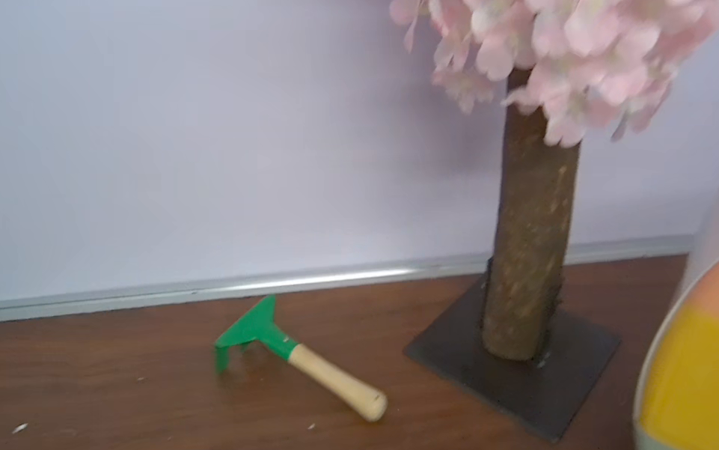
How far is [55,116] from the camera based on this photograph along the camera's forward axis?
48.3cm

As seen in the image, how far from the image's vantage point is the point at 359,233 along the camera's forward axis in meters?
0.581

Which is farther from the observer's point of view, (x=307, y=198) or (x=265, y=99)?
(x=307, y=198)

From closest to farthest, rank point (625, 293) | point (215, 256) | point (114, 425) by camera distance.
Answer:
point (114, 425) < point (625, 293) < point (215, 256)

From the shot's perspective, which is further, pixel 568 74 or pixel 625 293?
pixel 625 293

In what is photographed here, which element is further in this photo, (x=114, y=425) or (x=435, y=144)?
(x=435, y=144)

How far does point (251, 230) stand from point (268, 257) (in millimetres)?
36

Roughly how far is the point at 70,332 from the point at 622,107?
501mm

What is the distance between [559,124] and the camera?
287mm

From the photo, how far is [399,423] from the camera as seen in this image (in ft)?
1.317

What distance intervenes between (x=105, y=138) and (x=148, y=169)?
49 millimetres

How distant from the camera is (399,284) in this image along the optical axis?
1.780ft

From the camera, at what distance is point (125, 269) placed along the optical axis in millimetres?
569

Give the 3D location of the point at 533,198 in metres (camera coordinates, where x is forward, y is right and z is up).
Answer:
(0.365, 0.125, 0.017)

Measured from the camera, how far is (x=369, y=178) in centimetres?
54.9

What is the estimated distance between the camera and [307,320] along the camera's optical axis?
0.497 meters

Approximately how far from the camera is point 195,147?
0.512 metres

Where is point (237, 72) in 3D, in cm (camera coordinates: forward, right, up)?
(47.5, -11.6, 13.5)

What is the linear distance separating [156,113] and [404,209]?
0.907 feet

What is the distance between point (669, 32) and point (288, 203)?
1.268ft

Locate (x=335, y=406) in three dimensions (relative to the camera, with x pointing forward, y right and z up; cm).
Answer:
(41.4, -2.0, -13.9)

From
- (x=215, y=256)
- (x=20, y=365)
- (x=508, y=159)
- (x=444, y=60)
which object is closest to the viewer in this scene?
(x=444, y=60)

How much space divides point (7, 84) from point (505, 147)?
44.9 centimetres
